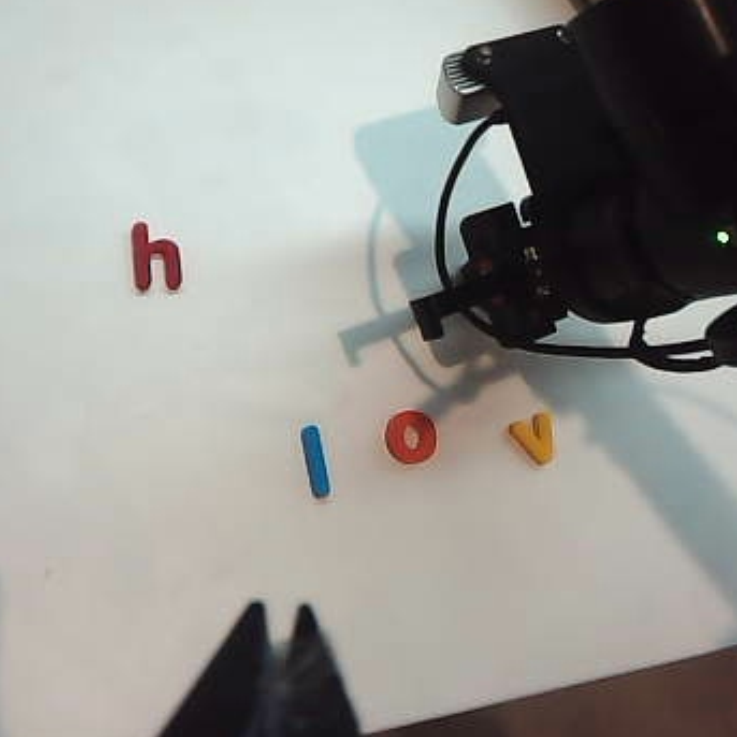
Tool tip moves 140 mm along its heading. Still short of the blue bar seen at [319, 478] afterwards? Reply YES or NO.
YES

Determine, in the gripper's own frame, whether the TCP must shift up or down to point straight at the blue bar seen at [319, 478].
down

